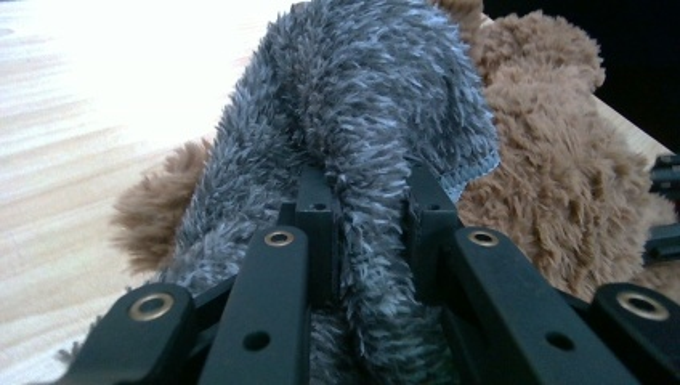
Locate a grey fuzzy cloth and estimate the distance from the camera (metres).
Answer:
(352,127), 0.093 metres

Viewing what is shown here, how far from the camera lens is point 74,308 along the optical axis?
0.566 feet

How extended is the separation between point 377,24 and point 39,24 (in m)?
0.322

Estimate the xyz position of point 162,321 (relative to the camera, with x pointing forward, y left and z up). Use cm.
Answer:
(5.6, 2.9, -2.1)

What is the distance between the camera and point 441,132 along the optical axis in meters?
0.104

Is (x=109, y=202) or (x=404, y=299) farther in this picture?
(x=109, y=202)

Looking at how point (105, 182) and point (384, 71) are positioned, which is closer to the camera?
point (384, 71)

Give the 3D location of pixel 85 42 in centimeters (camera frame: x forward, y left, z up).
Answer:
(27.8, 20.5, 12.1)

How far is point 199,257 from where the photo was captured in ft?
0.320

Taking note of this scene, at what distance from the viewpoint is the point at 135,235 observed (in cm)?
19.1

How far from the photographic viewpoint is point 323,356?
0.089 m

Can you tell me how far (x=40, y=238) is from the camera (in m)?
0.188

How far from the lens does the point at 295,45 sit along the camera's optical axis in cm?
10.4

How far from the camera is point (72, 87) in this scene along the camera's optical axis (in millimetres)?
250

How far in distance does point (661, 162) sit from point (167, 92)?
36.9 cm

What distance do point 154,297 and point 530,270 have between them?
0.069 metres

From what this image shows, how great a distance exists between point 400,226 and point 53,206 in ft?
0.693

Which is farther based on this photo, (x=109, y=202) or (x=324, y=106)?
(x=109, y=202)
